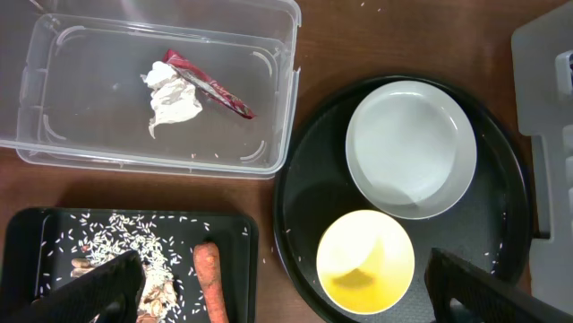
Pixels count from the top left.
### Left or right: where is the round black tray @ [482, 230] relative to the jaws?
Right, no doubt.

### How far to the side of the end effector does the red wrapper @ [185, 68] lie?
Probably 12.4 cm left.

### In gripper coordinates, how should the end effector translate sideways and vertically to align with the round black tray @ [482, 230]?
The gripper should go 27.8 cm right and 19.6 cm down.

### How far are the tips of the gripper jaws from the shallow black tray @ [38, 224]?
That's about 38.1 cm.

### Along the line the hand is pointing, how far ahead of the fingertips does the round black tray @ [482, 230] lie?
Around 25.6 cm forward.

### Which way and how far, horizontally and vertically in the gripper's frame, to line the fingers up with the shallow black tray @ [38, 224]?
Go 29.2 cm left and 14.3 cm down.

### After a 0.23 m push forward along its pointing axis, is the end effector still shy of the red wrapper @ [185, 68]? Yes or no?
Yes

